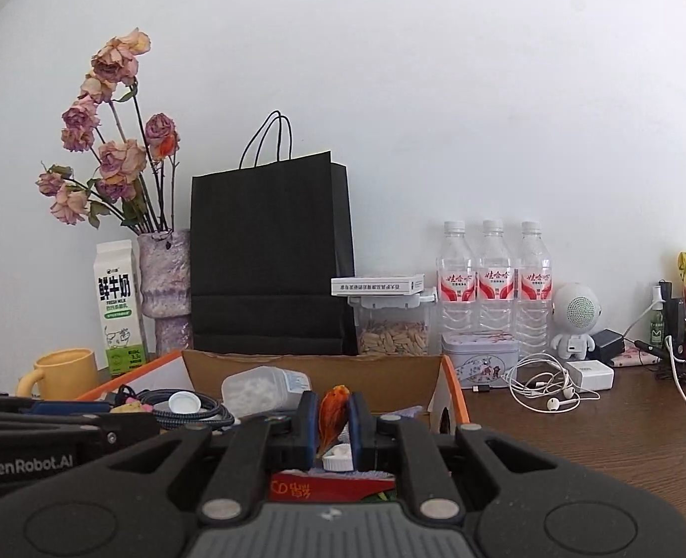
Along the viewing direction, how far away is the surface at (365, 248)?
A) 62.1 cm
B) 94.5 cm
A)
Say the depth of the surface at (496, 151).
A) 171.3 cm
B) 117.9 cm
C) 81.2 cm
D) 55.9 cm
D)
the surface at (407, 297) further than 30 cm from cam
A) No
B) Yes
B)
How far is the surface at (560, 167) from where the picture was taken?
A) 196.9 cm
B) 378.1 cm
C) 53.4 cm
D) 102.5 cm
C)
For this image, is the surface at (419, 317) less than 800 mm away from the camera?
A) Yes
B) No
A)
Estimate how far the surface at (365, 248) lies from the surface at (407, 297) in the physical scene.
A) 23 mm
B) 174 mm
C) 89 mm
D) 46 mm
B)
